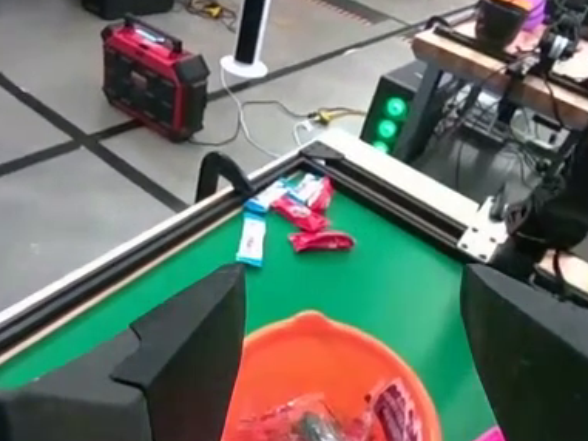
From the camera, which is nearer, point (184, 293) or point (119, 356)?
point (119, 356)

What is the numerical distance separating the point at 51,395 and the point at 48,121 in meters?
2.580

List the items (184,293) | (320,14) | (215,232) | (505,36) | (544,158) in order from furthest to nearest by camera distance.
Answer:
(320,14)
(544,158)
(505,36)
(215,232)
(184,293)

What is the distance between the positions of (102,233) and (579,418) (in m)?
1.925

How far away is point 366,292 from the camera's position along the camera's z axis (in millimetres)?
645

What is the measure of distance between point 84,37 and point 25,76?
2.038 feet

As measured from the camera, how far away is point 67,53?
288.3 cm

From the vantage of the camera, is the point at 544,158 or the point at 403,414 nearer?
the point at 403,414

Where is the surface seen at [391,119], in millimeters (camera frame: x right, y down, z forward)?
(463, -480, 2339)

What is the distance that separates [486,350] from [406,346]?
523mm

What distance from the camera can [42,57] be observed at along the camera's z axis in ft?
9.094

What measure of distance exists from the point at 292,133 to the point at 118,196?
3.465 feet

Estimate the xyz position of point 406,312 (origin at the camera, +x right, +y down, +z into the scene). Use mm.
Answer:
(144, 116, 634)

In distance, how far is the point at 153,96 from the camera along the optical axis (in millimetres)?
2305

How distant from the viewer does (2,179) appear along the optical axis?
1955 mm

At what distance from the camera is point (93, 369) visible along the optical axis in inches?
2.49

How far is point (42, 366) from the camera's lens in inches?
18.96

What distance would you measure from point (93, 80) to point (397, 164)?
2280mm

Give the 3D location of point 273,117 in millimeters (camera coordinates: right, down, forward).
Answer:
(-109, -580, 2814)

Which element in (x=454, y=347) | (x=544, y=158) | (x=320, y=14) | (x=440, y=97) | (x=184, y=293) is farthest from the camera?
(x=320, y=14)

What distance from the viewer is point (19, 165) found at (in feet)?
6.698

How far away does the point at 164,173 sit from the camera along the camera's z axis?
2.202 metres

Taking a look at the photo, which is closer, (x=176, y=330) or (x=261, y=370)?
(x=176, y=330)
